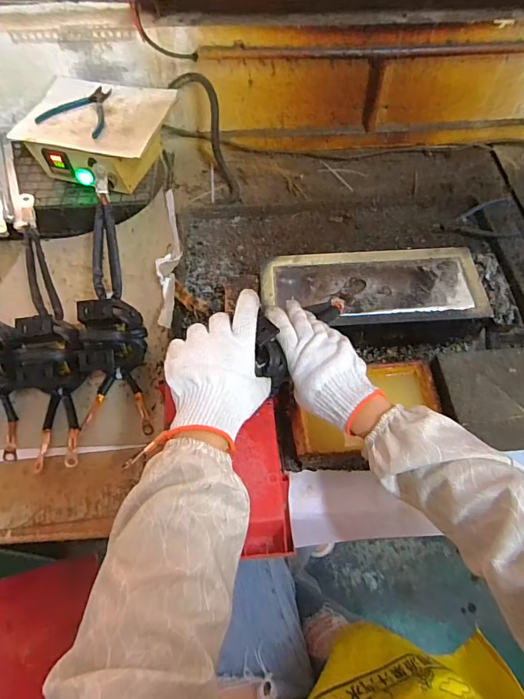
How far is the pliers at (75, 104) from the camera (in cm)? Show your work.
Opposite edges: (35, 117), (101, 133)
Physical span parallel to the image plane: about 12.6 cm
Span in pixels = sqrt((101 - 35)^2 + (133 - 117)^2) = 68 px
Focal length: about 430 px
Distance from the camera = focal length * physical span / span in pixels = 430 * 12.6 / 68 = 79.7 cm
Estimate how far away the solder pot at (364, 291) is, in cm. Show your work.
Opposite edges: (260, 294), (482, 282)
Physical span parallel to the image plane: about 35.6 cm
Span in pixels = sqrt((482 - 260)^2 + (294 - 282)^2) = 222 px
Distance from the camera = focal length * physical span / span in pixels = 430 * 35.6 / 222 = 69.0 cm
